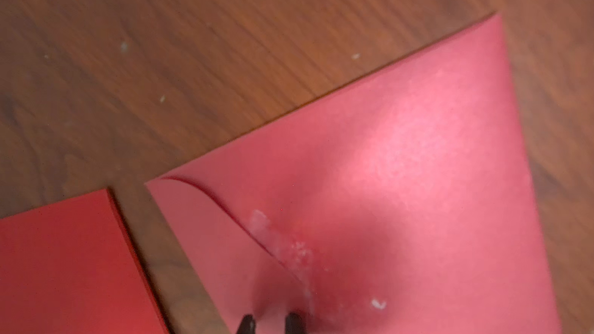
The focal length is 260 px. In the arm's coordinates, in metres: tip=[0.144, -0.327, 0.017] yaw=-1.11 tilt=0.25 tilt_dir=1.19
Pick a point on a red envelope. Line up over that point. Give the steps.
Red envelope: at (360, 215)
Where the gripper would land: (273, 316)
Gap right in the image ~ 0.028 m
Gap up in the image ~ 0.041 m
Image right, in the arm's axes = (cos(yaw), sin(yaw)) = (cos(-1.11), sin(-1.11)) = (0.445, -0.896)
Image up, in the arm's axes = (-sin(yaw), cos(yaw)) = (0.896, 0.445)
Move = gap right * image right + gap up * image up = 0.028 * (0.445, -0.896) + 0.041 * (0.896, 0.445) = (0.049, -0.007) m
Target = tip + move = (0.144, -0.327) + (0.049, -0.007) = (0.193, -0.334) m
Length of the move = sqrt(0.049**2 + (-0.007)**2) = 0.049 m
Lined up already (within 0.02 m)? 0.049 >= 0.02, so no
